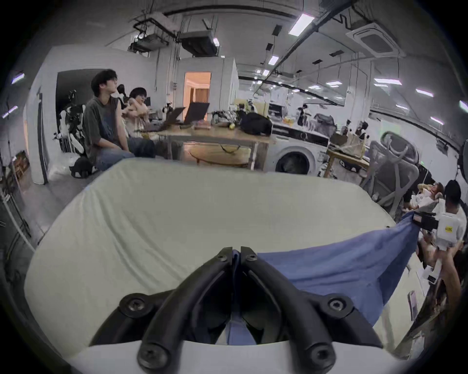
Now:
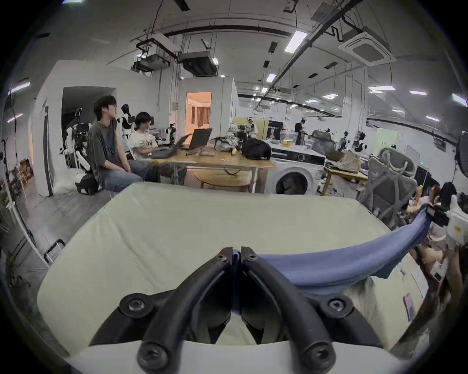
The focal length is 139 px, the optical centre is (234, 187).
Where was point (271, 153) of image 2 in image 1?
[272, 129]
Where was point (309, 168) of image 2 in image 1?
[311, 148]
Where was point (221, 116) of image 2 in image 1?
[220, 97]
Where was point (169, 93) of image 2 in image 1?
[166, 73]
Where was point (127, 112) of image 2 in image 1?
[123, 92]
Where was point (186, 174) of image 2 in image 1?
[180, 151]
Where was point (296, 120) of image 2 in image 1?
[297, 105]
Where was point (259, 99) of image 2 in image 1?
[260, 82]
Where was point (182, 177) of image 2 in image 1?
[176, 153]
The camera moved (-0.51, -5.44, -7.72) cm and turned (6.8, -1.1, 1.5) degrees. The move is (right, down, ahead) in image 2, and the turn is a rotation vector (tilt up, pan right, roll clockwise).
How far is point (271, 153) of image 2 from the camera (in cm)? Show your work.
Same point in image 1: (272, 129)
Lens distortion: too large to triangulate
Estimated depth ≈ 117.7 cm
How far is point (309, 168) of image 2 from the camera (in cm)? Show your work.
Same point in image 1: (311, 148)
Lens distortion: too large to triangulate
Estimated depth ≈ 119.9 cm
